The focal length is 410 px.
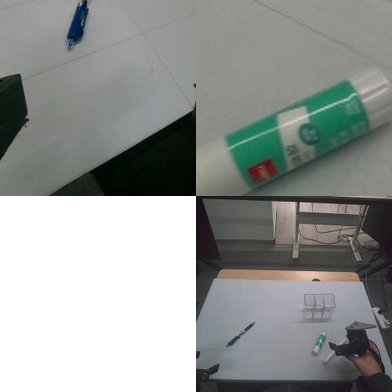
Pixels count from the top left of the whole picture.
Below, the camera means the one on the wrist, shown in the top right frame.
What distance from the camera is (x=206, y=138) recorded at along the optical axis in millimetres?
201

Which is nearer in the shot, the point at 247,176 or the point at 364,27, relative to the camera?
the point at 247,176

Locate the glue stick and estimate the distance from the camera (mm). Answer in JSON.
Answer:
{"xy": [288, 144], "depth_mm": 165}

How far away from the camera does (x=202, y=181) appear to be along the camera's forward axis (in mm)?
165

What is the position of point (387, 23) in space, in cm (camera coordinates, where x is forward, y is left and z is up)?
(21.6, -5.0, 4.0)

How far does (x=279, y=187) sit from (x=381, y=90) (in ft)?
0.204

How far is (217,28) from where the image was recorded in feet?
0.777

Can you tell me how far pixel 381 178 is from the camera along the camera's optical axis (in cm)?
17.2

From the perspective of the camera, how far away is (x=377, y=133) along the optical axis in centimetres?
18.4

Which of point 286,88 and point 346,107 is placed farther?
point 286,88

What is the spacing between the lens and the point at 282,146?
6.48 inches

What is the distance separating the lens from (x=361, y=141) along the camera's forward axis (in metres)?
0.184

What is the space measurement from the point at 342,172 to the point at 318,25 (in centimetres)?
8.7

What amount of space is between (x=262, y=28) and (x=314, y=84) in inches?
1.91

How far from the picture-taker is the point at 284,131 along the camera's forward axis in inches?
6.52

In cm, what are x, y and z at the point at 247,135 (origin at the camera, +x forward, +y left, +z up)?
(16.8, 1.8, -1.5)

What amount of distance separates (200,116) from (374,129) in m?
0.086

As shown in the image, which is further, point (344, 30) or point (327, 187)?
point (344, 30)
